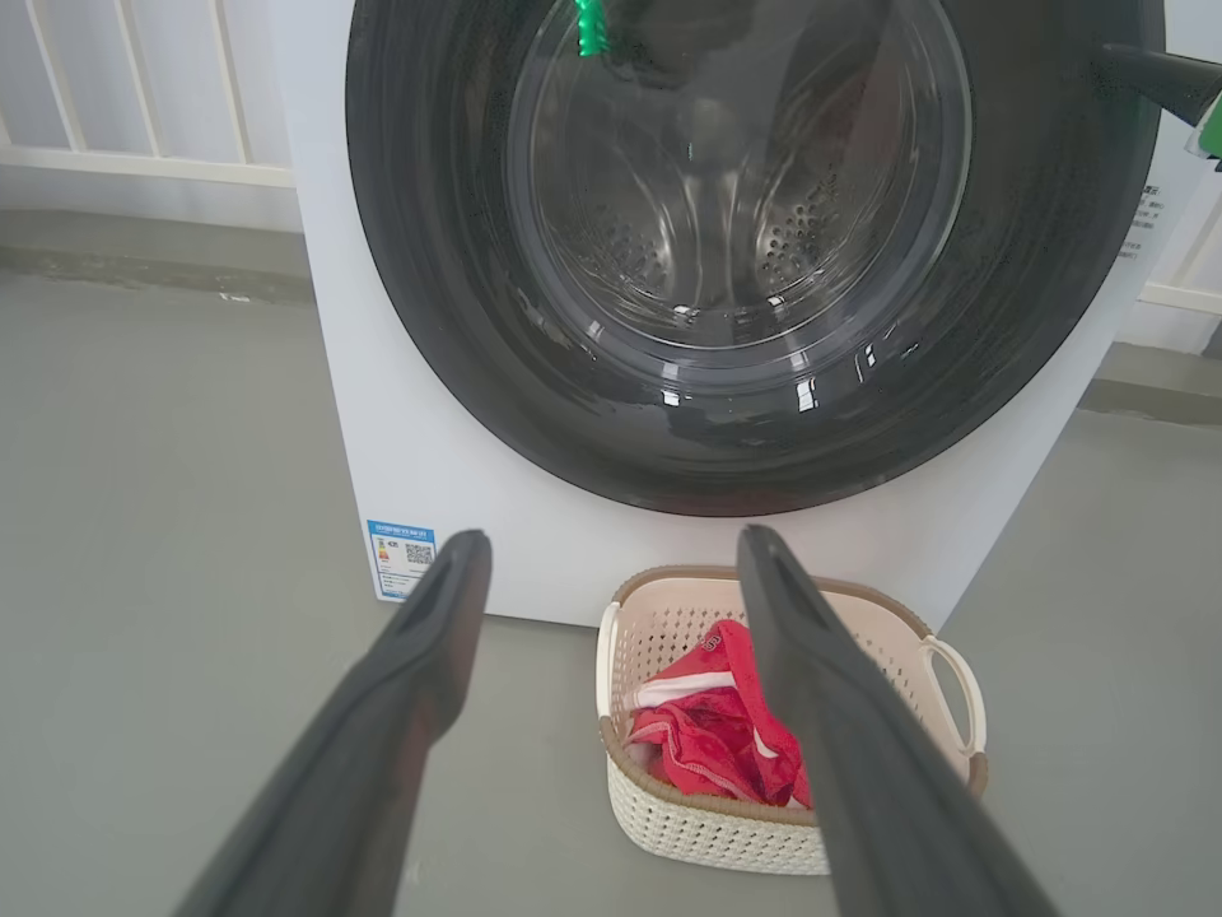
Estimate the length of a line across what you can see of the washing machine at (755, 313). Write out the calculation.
Actual span ≈ 59.5 cm
Endpoints: (320, 313), (1123, 313)
Span in the image = 1123 − 320 = 803 px
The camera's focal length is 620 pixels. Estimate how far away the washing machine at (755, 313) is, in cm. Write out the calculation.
Depth = focal length × actual span / span in the image = 620 × 59.5 / 803 = 45.9 cm
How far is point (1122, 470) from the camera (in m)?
1.108
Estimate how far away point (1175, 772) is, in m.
0.624
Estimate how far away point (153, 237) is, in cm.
138.4
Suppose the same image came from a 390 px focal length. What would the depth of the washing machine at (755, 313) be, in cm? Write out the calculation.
Depth = focal length × actual span / span in the image = 390 × 59.5 / 803 = 28.9 cm
